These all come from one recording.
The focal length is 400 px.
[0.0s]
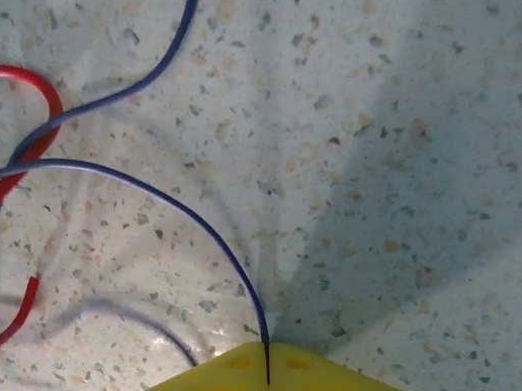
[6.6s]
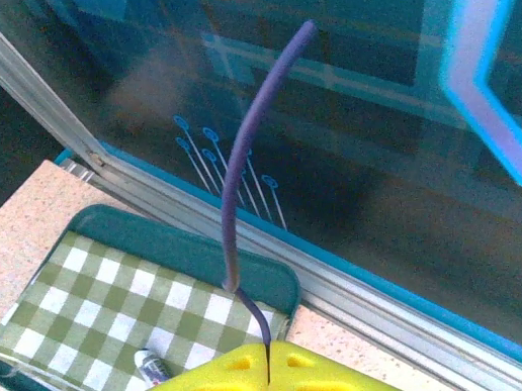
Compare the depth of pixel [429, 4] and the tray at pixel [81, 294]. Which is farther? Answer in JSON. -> {"estimate": "tray at pixel [81, 294]"}
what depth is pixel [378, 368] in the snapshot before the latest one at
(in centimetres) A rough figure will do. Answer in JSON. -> {"estimate_cm": 9}
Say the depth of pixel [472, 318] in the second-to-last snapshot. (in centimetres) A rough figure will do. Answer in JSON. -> {"estimate_cm": 8}
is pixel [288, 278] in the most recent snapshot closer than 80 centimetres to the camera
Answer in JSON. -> {"estimate": true}
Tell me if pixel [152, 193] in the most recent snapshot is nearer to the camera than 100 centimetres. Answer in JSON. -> {"estimate": true}
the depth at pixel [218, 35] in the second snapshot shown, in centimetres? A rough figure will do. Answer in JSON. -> {"estimate_cm": 23}
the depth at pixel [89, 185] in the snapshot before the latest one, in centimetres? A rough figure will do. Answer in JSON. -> {"estimate_cm": 10}
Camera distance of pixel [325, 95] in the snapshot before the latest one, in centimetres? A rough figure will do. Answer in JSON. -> {"estimate_cm": 8}
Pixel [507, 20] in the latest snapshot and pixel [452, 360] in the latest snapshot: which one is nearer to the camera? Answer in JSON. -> {"estimate": "pixel [507, 20] in the latest snapshot"}
